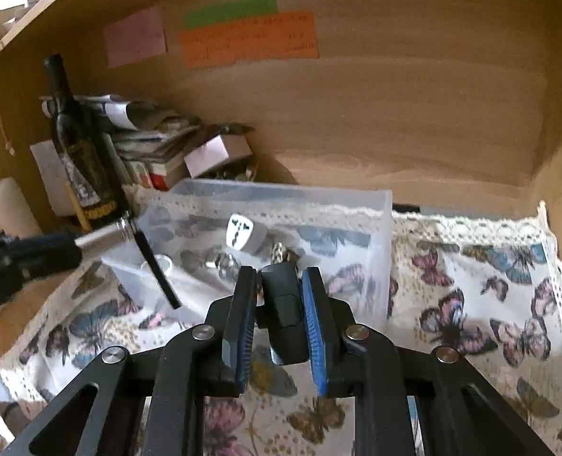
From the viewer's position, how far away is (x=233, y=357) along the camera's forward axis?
0.074m

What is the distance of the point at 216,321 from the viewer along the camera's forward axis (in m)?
0.091

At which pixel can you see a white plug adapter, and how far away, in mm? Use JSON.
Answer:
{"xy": [241, 233], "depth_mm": 324}

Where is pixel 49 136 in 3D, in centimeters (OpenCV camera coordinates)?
(-41.7, -15.5, 38.7)

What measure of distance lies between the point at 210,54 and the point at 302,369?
1.351 feet

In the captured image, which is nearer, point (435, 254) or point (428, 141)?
point (435, 254)

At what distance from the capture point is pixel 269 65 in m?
0.352

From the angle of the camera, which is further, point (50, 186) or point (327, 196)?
point (50, 186)

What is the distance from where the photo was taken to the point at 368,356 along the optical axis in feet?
0.238

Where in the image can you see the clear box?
(332, 214)

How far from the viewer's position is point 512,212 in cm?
34.3

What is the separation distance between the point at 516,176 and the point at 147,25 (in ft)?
2.002

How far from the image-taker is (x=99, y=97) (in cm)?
31.3

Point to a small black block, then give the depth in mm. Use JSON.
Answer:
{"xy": [282, 318], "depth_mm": 113}

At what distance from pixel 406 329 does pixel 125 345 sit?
0.269m

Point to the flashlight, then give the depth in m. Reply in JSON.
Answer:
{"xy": [100, 238], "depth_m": 0.159}

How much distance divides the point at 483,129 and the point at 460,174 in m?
0.073

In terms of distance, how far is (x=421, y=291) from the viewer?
266 millimetres

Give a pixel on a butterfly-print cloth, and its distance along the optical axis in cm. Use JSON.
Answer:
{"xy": [475, 318], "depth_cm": 22.7}

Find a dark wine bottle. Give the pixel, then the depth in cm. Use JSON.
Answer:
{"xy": [79, 157], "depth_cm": 31.6}

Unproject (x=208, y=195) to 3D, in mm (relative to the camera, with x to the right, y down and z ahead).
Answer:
(-94, -42, 374)

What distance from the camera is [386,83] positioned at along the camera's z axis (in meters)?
0.318

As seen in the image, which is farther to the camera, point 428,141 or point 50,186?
point 50,186
